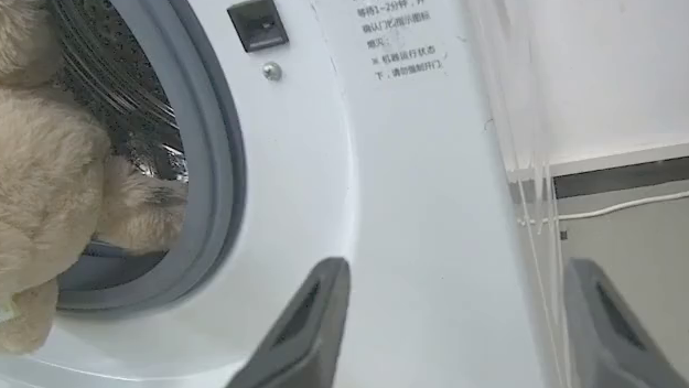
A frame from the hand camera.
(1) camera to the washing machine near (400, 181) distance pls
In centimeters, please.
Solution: approximately 26 centimeters
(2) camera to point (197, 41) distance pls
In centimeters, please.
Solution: approximately 28 centimeters
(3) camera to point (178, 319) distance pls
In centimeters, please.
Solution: approximately 41 centimeters
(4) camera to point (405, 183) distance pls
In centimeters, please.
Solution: approximately 26 centimeters
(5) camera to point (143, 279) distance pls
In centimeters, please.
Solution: approximately 40 centimeters
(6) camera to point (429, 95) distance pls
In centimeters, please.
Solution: approximately 24 centimeters
